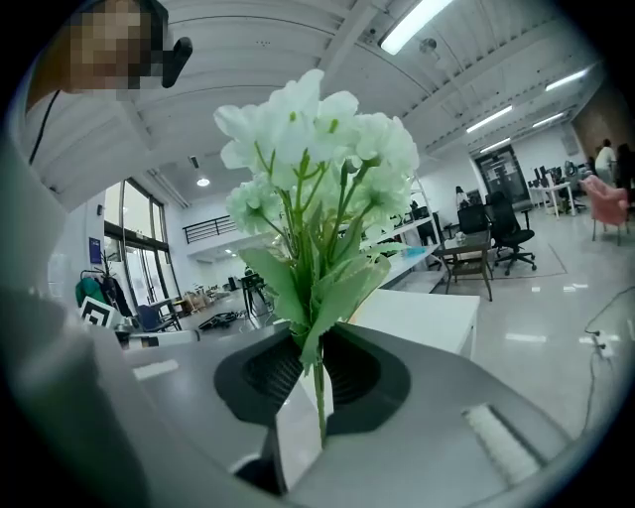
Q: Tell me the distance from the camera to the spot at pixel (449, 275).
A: 1.43 metres
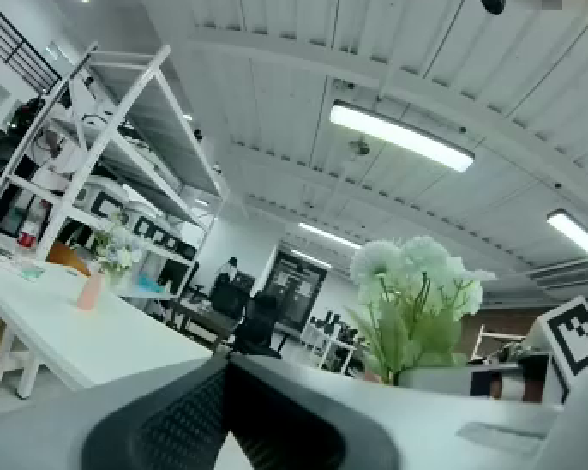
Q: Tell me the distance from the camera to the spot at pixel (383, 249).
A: 0.28 metres
